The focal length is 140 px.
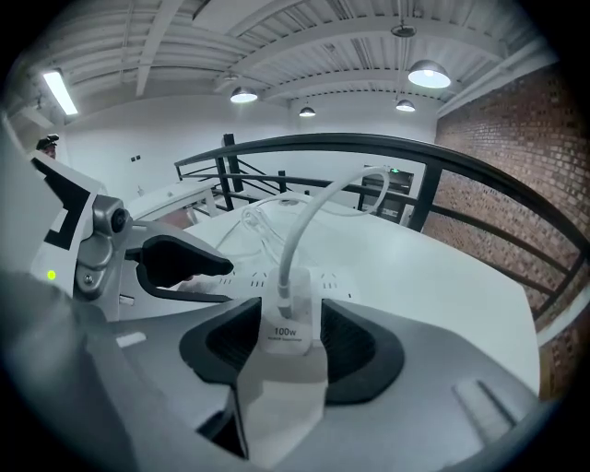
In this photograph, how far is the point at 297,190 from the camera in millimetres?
5123

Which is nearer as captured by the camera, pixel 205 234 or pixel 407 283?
pixel 407 283

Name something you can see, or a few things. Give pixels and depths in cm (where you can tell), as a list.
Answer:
- white charger (287, 336): 9.9 cm
- strip (341, 277)

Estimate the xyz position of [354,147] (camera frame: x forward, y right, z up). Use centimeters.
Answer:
(49.1, 24.5, 35.3)

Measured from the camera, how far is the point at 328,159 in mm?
4629

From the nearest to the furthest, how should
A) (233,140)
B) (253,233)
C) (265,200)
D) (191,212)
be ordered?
(253,233)
(265,200)
(191,212)
(233,140)

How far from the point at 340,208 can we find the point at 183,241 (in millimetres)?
378

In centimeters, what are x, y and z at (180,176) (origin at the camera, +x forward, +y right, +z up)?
(183.9, -190.0, 94.2)

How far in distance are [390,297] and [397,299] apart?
1.1 centimetres

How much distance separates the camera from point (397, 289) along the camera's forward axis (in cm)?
16.0

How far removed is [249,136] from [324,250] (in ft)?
16.39

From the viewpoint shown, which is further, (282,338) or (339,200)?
(339,200)

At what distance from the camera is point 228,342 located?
61 mm

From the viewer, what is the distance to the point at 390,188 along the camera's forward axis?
4194mm

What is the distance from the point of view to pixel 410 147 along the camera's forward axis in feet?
1.21

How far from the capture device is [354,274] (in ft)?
0.63

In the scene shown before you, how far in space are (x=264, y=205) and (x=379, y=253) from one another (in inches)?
13.85

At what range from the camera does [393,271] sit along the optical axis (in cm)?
18.8
